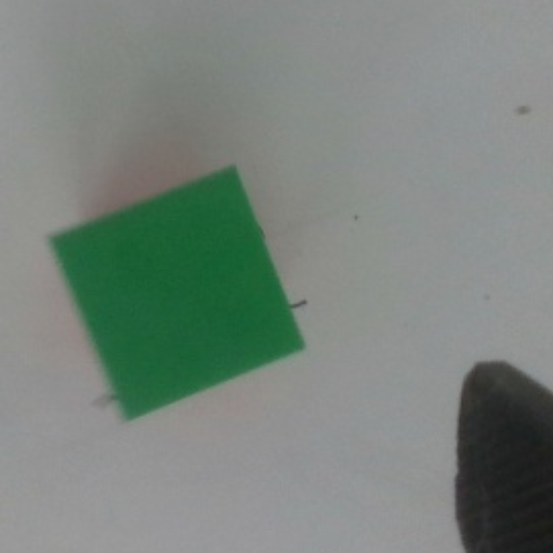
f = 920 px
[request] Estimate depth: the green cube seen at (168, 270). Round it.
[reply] 8 inches
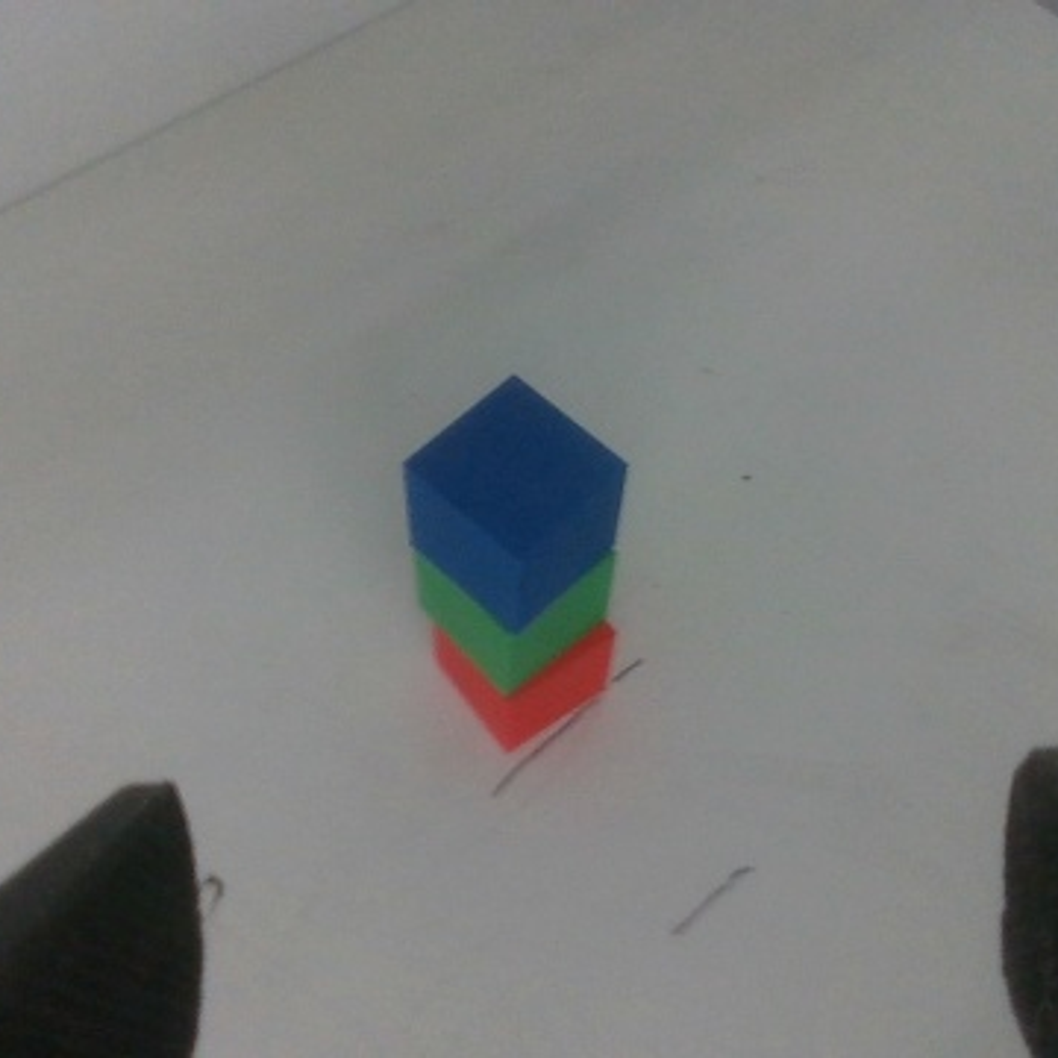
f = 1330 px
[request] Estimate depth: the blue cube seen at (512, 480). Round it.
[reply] 16 inches
